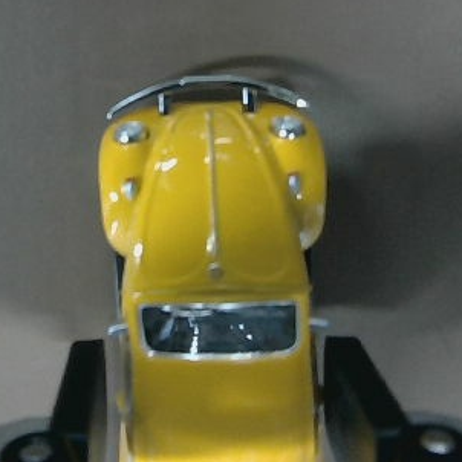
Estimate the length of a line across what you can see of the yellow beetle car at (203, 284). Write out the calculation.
Physical size ≈ 3.6 cm
Opposite edges: (121, 284), (308, 284)
Apparent size = 308 - 121 = 187 px
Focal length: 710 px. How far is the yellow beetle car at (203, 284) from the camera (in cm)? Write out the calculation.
Depth = focal length · physical size / apparent size = 710 · 3.6 / 187 = 13.7 cm
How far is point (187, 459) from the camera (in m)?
0.137
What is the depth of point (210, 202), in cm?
13.9
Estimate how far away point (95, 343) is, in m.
0.154
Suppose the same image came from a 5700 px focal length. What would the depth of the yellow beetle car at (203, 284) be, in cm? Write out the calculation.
Depth = focal length · physical size / apparent size = 5700 · 3.6 / 187 = 109.7 cm
